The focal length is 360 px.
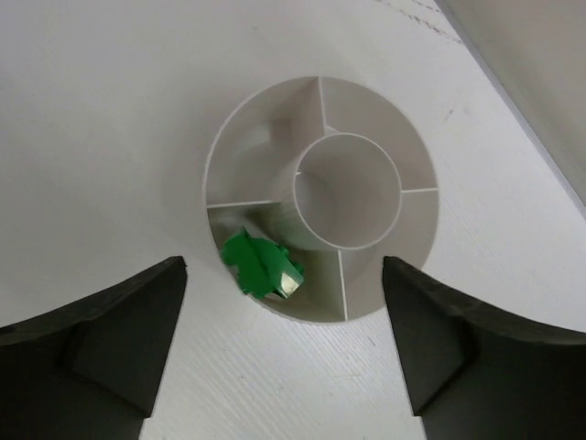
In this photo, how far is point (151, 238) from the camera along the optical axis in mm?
269

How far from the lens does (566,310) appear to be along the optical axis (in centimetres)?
37.5

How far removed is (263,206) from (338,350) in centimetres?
15.8

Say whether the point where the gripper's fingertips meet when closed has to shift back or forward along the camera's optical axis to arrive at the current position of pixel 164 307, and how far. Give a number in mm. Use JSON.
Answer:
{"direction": "back", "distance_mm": 21}

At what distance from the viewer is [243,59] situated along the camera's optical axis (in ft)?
0.978

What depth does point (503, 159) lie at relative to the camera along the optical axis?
14.39 inches

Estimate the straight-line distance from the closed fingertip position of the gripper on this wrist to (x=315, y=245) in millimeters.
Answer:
50

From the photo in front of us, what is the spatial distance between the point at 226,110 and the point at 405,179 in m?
0.152

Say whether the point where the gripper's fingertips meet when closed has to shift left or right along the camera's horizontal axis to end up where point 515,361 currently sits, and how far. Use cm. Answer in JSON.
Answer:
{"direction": "right", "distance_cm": 4.3}

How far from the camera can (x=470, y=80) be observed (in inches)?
14.20

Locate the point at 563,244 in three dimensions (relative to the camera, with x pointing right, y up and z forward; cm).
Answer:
(28.8, -2.0, 38.1)

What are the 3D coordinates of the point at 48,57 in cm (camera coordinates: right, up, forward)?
(-18.0, 12.3, 25.9)

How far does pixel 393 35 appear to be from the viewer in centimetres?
34.0

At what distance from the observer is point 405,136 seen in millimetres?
235

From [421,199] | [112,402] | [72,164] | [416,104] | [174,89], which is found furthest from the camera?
[416,104]

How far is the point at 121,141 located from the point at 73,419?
0.234 meters

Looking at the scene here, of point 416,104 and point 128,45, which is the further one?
point 416,104

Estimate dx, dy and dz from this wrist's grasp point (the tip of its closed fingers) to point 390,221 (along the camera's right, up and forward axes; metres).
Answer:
(0.057, 0.018, 0.046)

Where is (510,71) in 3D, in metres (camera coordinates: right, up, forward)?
(0.228, 0.164, 0.377)

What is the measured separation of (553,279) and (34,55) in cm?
50.8

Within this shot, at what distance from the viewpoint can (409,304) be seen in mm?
114

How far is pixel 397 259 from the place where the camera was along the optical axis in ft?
0.445

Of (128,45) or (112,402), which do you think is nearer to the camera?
(112,402)

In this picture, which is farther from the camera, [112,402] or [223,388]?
[223,388]

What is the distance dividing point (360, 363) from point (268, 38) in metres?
0.290

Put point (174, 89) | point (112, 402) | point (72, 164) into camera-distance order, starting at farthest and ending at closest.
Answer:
point (174, 89) > point (72, 164) > point (112, 402)

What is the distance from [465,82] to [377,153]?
230 mm
